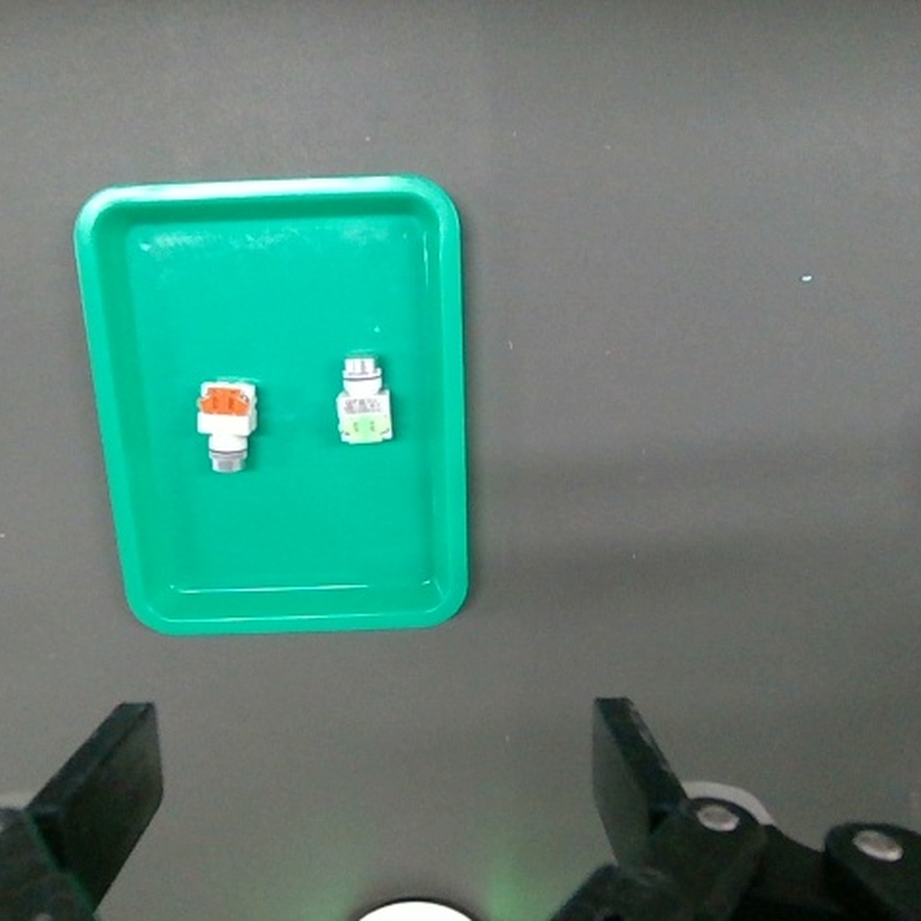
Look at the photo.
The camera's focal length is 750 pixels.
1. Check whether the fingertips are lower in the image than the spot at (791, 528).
yes
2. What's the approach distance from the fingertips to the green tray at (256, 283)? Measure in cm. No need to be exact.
39 cm
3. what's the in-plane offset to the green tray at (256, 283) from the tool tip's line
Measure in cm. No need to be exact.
11 cm left, 16 cm up
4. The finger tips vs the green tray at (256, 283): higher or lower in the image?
lower
